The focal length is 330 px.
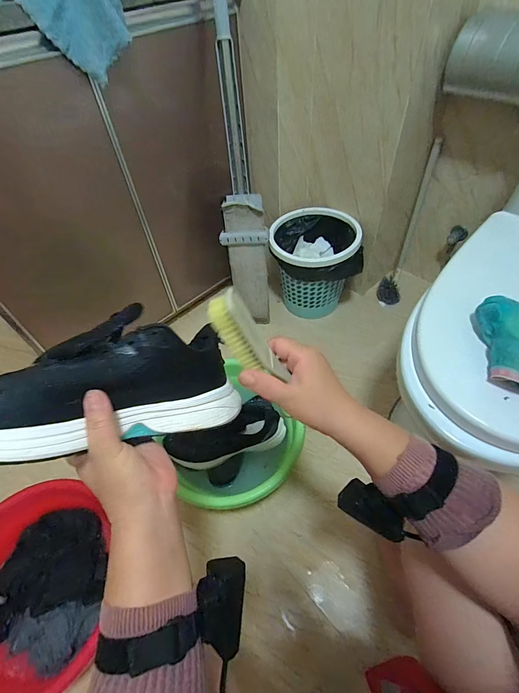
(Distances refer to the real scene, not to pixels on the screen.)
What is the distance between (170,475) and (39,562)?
2.193ft

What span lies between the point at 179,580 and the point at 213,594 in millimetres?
34

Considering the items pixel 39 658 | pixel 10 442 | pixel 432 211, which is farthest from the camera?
pixel 432 211

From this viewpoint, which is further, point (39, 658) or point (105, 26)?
point (39, 658)

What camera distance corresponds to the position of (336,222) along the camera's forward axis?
1.013 meters

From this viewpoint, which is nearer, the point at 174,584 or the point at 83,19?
the point at 174,584

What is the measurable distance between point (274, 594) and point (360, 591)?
17.4cm

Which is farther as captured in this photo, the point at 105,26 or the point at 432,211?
the point at 432,211

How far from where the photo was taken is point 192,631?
268 mm

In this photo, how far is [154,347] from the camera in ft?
1.035

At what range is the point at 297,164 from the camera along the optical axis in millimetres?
1000

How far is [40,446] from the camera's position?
0.847 ft

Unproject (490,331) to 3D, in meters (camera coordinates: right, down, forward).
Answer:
(0.343, -0.022, 0.493)

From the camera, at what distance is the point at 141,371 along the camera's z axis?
0.313 metres

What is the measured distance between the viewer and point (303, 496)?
30.97 inches

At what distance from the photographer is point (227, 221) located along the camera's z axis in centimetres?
93.0

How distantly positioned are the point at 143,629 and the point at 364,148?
1005 millimetres

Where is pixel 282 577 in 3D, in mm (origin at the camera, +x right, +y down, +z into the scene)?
(49, 489, 703)

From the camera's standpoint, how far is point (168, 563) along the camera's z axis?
282 millimetres

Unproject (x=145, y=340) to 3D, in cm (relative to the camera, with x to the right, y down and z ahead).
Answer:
(-10.7, -0.5, 31.1)

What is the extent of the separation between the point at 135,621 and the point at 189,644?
48 mm

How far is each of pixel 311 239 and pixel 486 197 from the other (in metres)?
0.478

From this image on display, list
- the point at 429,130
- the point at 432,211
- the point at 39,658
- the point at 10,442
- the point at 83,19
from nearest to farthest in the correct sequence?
the point at 10,442, the point at 83,19, the point at 39,658, the point at 429,130, the point at 432,211
